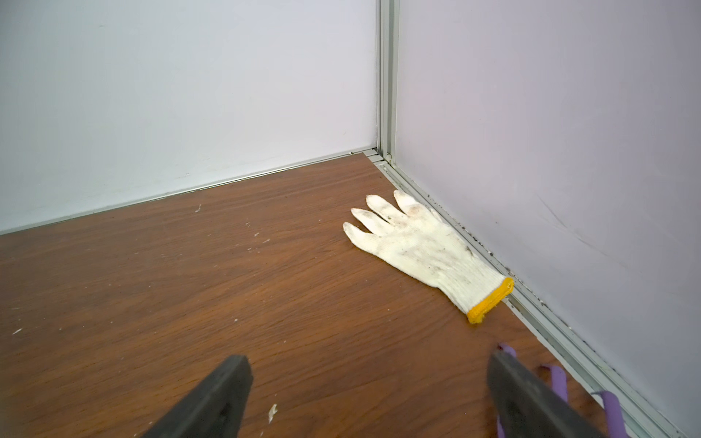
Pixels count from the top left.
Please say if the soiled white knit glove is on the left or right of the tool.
Should be right.
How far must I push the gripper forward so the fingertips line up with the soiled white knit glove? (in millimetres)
The soiled white knit glove: 205 mm.
